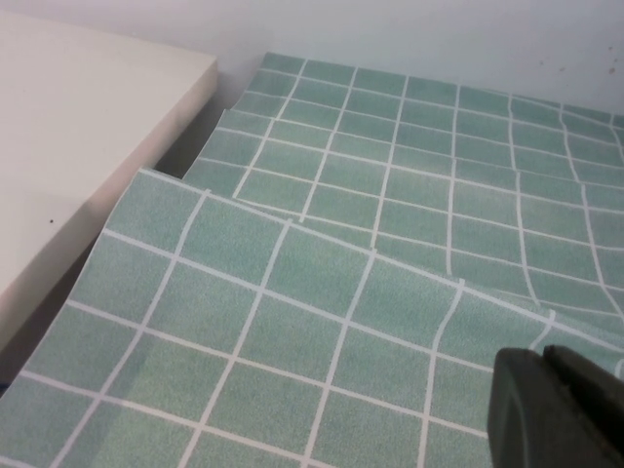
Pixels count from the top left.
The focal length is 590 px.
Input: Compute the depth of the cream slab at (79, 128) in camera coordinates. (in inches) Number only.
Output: 17.9
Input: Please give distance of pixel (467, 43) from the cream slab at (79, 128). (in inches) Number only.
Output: 14.1
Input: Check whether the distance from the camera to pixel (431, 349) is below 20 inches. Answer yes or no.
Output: Yes.
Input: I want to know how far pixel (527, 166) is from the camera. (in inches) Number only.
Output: 19.4
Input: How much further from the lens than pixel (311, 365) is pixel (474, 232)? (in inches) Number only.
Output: 4.8
